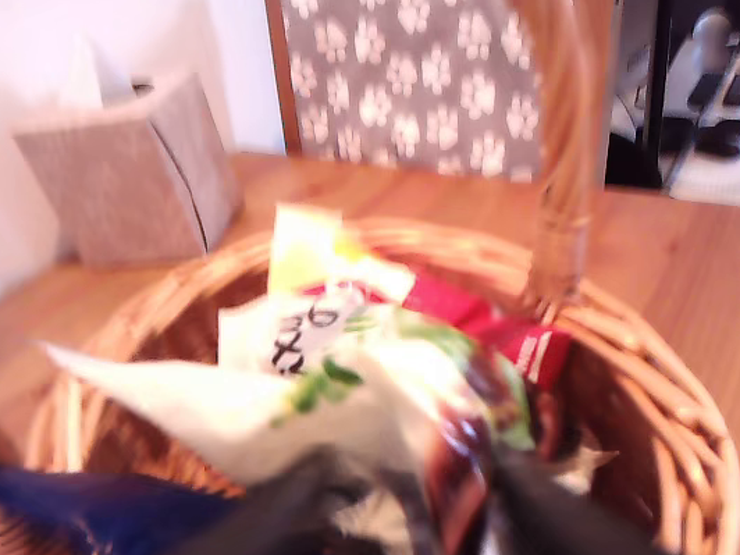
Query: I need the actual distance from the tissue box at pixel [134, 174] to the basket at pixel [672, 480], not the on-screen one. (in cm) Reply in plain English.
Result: The segment joining the tissue box at pixel [134, 174] and the basket at pixel [672, 480] has a length of 42.4 centimeters.
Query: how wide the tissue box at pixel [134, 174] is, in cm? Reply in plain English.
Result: Edge to edge, the tissue box at pixel [134, 174] spans 13.5 centimeters.
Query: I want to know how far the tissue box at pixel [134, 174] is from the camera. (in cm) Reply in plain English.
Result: The photo places the tissue box at pixel [134, 174] at a depth of 45.6 centimeters.
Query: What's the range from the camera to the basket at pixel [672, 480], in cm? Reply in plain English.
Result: The z-distance from the camera to the basket at pixel [672, 480] is 14.5 centimeters.
